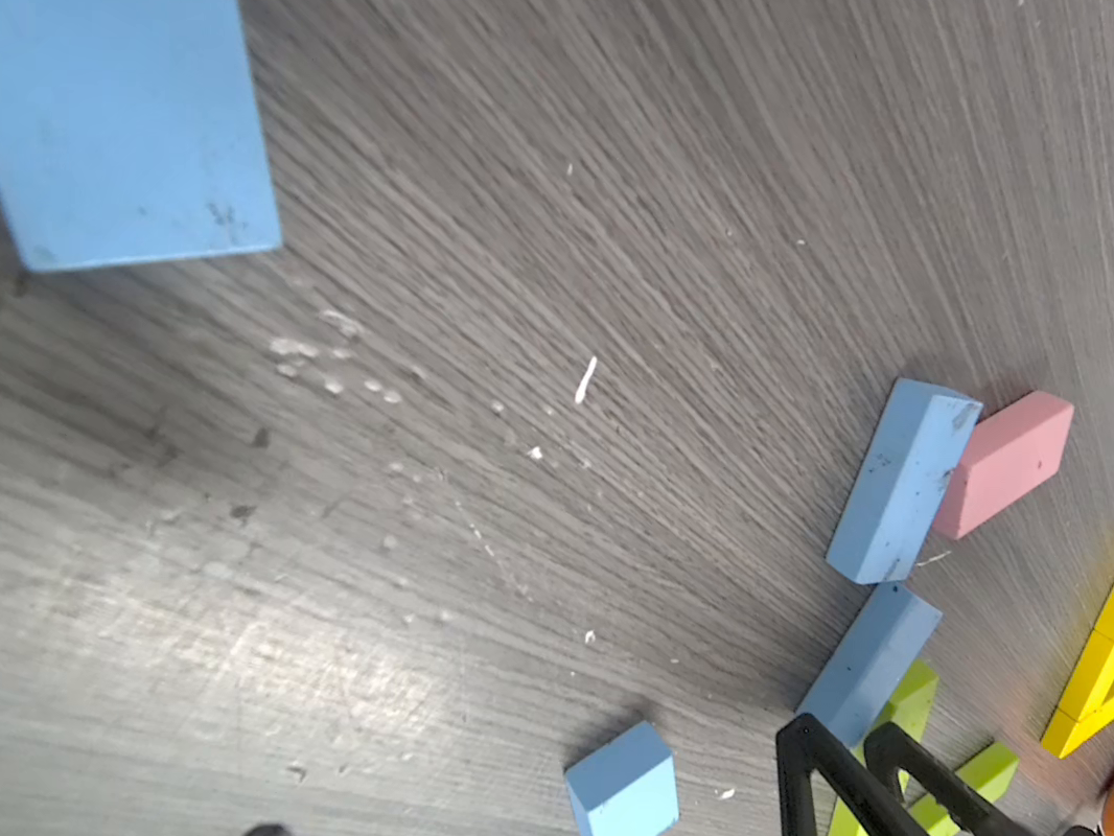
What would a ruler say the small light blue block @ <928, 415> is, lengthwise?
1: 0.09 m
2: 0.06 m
2: 0.06 m
